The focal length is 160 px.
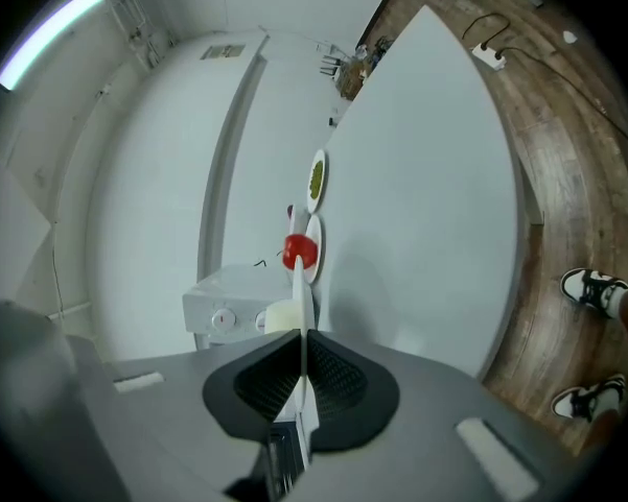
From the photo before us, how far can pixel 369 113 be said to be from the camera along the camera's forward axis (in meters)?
0.16

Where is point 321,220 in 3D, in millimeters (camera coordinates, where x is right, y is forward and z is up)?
(15, 327, 64)

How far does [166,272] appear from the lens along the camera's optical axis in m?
1.04

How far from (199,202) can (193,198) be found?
0.07 meters

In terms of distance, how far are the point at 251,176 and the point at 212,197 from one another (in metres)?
0.41

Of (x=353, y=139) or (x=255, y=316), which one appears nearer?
(x=353, y=139)

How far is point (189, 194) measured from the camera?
1.07 metres

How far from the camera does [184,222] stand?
1074 millimetres

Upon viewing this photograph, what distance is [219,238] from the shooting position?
4.263 ft

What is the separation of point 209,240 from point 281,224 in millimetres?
684

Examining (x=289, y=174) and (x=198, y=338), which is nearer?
(x=198, y=338)

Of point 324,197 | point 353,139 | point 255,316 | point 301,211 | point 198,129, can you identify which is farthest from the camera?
point 198,129

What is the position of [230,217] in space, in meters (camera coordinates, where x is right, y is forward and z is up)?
(-0.760, 1.319, 0.307)

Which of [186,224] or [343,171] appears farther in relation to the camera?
[186,224]

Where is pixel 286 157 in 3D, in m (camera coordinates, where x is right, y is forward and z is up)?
(-0.265, 1.424, 0.937)

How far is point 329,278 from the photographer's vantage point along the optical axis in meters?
0.26

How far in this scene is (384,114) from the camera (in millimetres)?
134

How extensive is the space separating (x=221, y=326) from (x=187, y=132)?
1804 millimetres

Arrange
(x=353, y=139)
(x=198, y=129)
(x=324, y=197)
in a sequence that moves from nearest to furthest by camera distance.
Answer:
(x=353, y=139) → (x=324, y=197) → (x=198, y=129)

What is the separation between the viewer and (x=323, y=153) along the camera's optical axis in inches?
12.51

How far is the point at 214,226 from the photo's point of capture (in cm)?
128.5

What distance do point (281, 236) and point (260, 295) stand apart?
119.6cm

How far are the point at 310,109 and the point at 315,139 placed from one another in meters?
0.45
